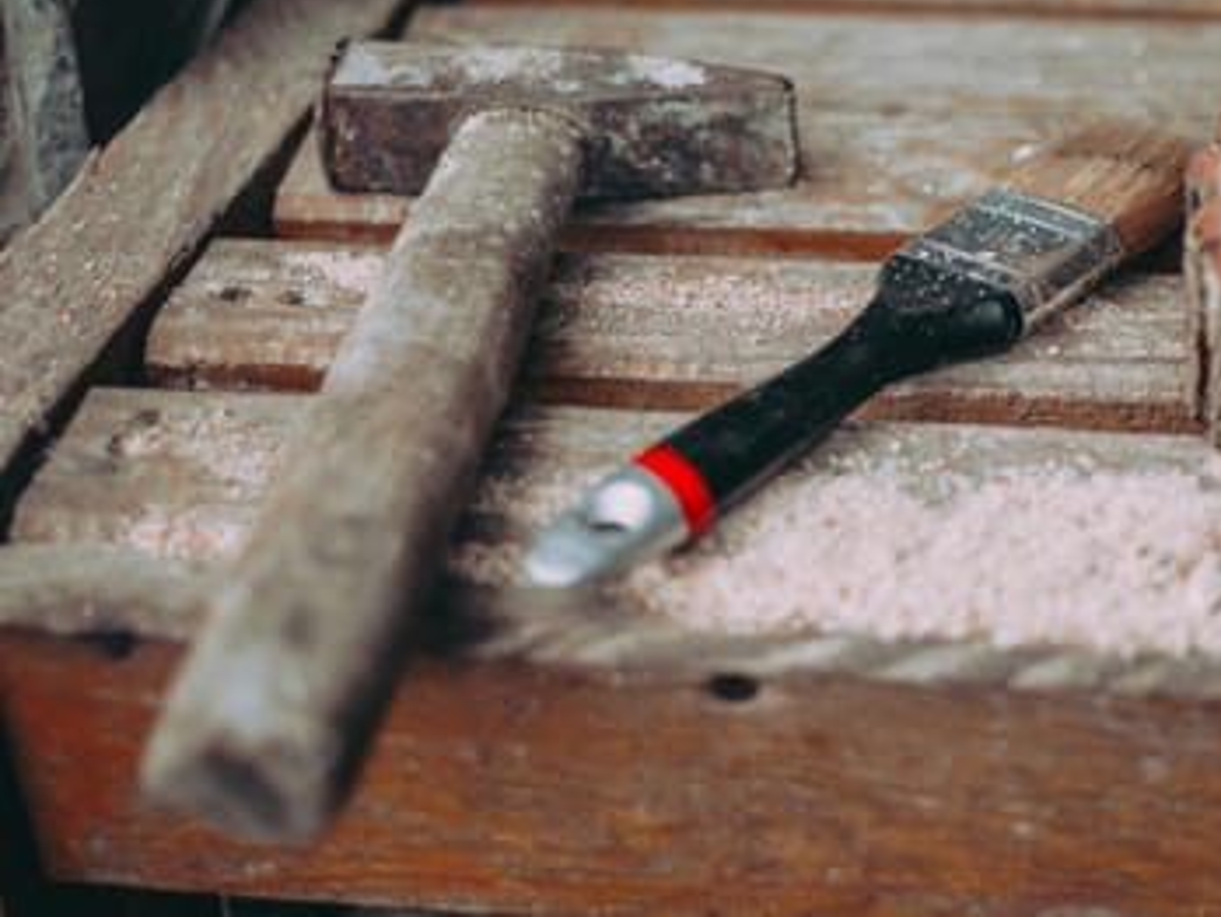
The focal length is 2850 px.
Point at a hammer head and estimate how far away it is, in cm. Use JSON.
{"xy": [582, 85], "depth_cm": 72.4}
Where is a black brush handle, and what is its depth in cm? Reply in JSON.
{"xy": [771, 425], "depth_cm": 61.4}
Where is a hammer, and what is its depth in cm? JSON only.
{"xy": [421, 386], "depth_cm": 59.8}
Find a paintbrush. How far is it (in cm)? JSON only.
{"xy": [890, 344], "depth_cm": 64.8}
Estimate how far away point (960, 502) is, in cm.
62.1
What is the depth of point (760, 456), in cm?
60.7
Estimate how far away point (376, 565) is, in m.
0.550
